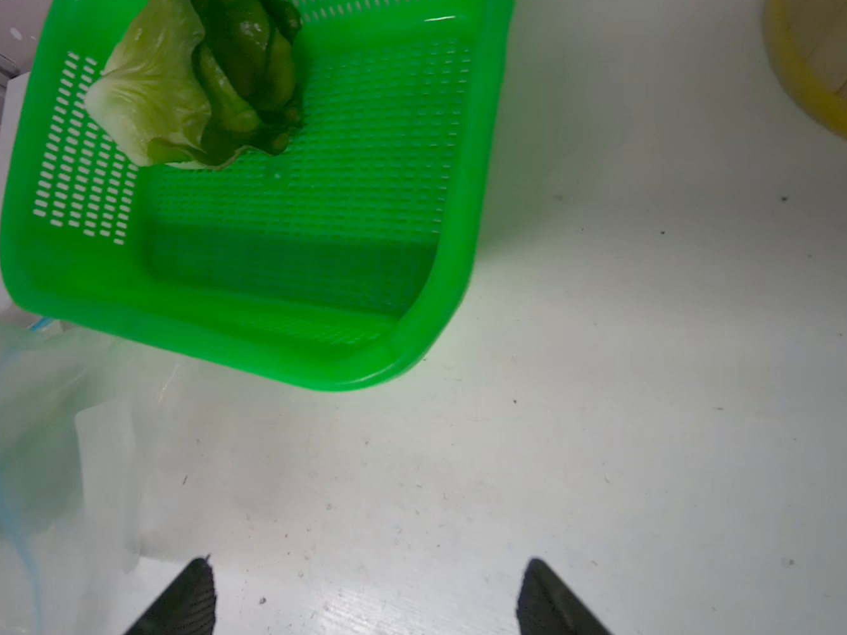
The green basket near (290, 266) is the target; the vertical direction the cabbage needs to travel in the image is down.
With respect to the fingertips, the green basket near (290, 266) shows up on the left side of the frame.
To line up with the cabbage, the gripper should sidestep left.
